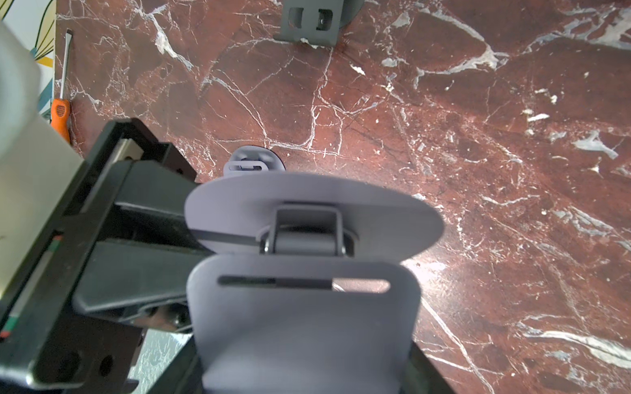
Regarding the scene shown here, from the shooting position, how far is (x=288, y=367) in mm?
77

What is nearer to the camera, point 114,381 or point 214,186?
point 214,186

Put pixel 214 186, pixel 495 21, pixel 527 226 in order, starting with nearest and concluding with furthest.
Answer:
1. pixel 214 186
2. pixel 495 21
3. pixel 527 226

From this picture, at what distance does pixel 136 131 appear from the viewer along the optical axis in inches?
4.77

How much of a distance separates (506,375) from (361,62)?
298mm

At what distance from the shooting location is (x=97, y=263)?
0.278ft

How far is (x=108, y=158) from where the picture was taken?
11.3 cm

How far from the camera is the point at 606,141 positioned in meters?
0.21

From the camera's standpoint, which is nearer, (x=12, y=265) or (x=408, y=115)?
(x=12, y=265)

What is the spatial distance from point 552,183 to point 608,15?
109mm

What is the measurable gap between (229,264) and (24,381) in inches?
2.72

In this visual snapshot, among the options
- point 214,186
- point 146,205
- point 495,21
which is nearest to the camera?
point 214,186

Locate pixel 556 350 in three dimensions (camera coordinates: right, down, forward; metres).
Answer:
(0.201, 0.120, 0.251)

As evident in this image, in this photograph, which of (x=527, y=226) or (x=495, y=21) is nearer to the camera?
(x=495, y=21)

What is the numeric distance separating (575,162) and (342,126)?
17.9 centimetres

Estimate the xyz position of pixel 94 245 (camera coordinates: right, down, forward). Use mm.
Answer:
(-74, 15, 87)

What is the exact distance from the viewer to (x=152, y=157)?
131mm

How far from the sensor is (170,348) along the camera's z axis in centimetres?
44.3

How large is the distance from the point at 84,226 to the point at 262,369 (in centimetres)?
7.6

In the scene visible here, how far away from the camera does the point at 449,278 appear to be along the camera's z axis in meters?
0.27

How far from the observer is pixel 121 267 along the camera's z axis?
86mm

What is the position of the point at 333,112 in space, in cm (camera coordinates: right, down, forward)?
(1.7, -7.8, 26.7)

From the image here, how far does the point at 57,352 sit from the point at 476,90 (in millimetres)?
279
